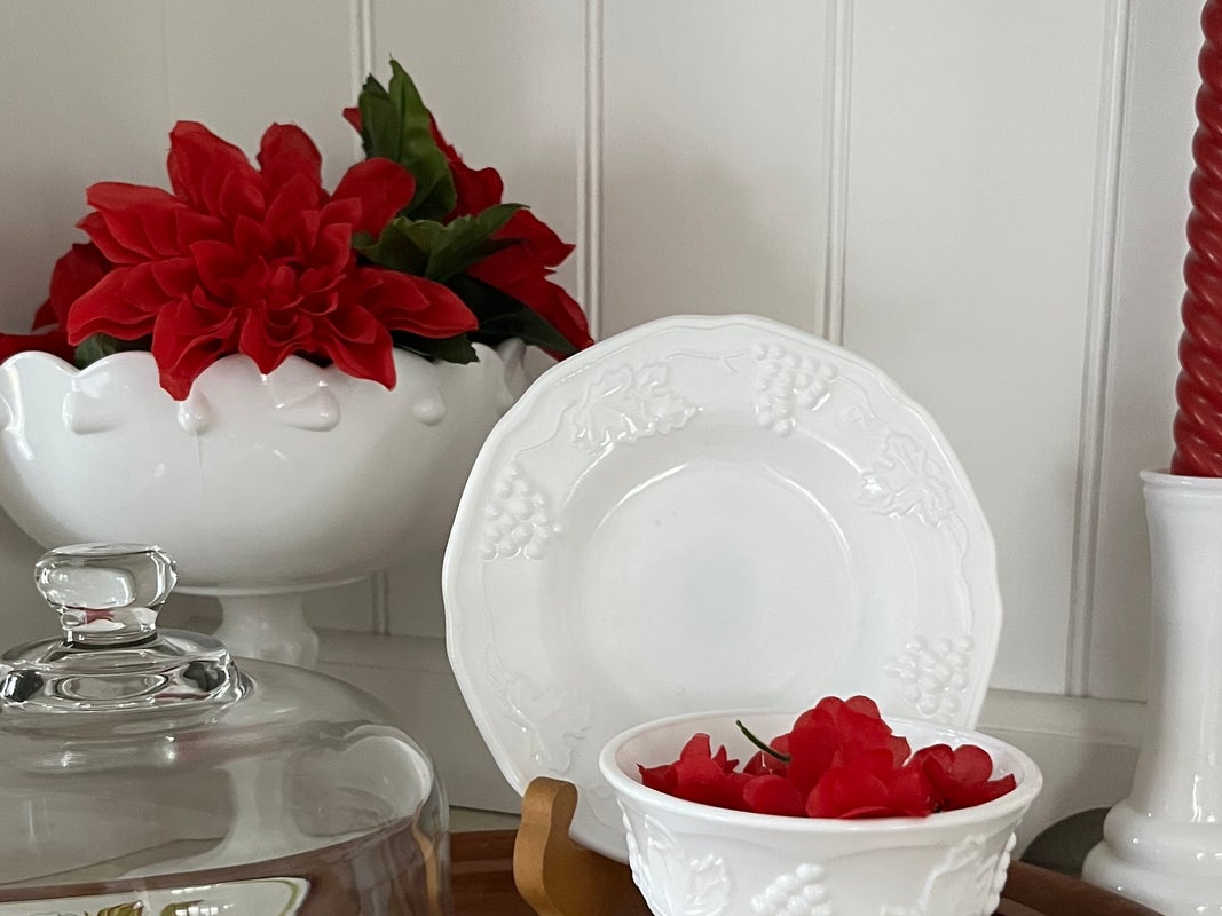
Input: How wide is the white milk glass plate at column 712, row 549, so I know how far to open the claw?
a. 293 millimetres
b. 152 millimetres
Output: b
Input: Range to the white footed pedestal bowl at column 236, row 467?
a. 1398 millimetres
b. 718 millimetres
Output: b
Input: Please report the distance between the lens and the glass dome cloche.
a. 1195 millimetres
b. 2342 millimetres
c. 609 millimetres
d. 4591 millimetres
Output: c
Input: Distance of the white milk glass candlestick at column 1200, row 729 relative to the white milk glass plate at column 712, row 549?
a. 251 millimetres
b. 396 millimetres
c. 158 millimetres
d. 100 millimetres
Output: c
